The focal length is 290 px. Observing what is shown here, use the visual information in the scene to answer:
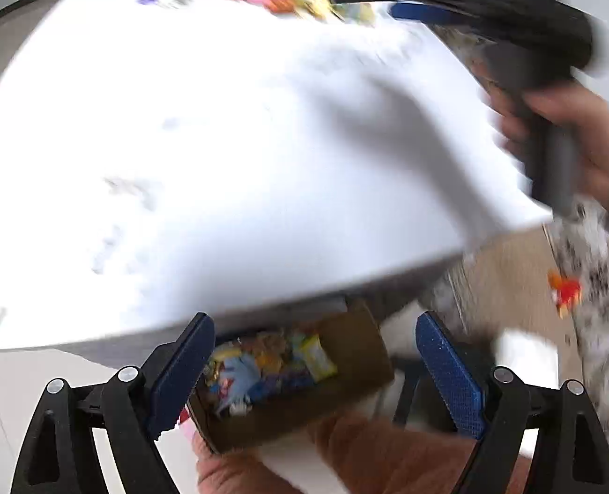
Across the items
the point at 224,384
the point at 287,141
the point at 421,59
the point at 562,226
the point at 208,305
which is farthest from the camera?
the point at 562,226

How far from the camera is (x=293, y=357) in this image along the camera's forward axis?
0.74 metres

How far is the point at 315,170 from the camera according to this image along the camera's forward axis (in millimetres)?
205

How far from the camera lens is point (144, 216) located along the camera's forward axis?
153 mm

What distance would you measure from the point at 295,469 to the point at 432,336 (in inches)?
35.87

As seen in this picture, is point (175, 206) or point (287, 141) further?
point (287, 141)

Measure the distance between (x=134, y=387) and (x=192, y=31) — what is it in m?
0.32

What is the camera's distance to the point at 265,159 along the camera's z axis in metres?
0.19

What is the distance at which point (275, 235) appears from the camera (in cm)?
17.6

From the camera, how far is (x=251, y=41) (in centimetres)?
24.6

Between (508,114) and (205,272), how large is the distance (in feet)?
0.71

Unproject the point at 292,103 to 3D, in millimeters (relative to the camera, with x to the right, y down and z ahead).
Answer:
(-11, -123, 225)

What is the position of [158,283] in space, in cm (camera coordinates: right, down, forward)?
(-8.0, 2.0, 14.3)

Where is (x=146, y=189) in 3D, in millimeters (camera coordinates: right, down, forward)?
(-99, -36, 159)

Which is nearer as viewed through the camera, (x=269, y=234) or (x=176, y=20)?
(x=269, y=234)

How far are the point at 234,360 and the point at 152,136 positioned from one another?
25.19 inches

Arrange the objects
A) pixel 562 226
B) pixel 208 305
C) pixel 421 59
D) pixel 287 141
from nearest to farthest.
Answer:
1. pixel 208 305
2. pixel 287 141
3. pixel 421 59
4. pixel 562 226

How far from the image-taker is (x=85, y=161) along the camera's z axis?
14.9 centimetres

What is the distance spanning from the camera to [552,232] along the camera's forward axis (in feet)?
3.44

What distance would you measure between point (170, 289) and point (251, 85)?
0.18 metres

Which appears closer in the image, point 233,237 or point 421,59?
point 233,237

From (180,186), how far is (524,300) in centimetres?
114.8

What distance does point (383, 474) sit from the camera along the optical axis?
0.36 metres
